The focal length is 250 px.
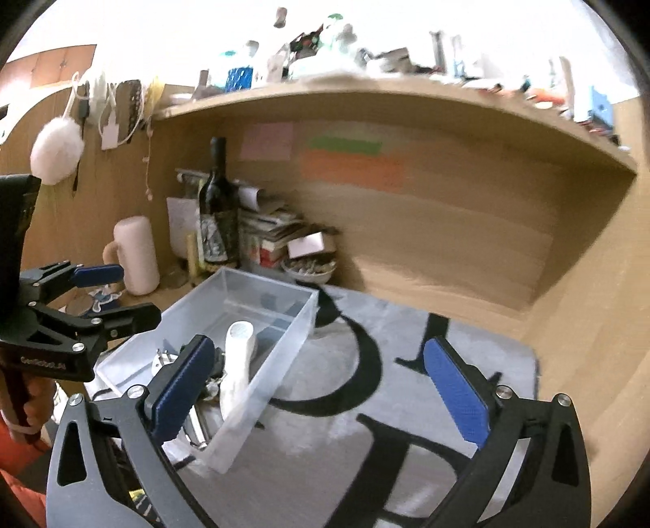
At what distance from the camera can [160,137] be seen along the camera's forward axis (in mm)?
371

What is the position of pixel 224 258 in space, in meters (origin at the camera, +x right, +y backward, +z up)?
(-0.155, -0.397, 0.019)

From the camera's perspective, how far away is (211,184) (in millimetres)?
352

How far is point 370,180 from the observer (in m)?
0.407

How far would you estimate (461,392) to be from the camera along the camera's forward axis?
0.232 feet

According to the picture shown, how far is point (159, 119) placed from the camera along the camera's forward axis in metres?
0.345

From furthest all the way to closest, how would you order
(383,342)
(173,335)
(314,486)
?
1. (383,342)
2. (173,335)
3. (314,486)

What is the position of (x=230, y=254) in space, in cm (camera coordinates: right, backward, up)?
(-14.6, -40.3, 2.5)

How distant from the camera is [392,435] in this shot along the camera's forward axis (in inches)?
8.12

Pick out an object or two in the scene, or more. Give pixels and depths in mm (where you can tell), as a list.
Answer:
- dark wine bottle (217, 210): 363 mm
- clear plastic bin (293, 345)
- small bowl (310, 267): 430 mm
- pink mug (136, 253): 353 mm

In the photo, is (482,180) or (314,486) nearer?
(314,486)

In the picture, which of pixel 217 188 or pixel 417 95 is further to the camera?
pixel 217 188

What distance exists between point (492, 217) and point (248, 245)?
1.394ft

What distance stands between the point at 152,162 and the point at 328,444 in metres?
0.530

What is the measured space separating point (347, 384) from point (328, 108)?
35.3 centimetres

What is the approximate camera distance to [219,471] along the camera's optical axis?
15.0 cm

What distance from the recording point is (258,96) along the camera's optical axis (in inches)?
9.06

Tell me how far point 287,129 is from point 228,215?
0.700 feet
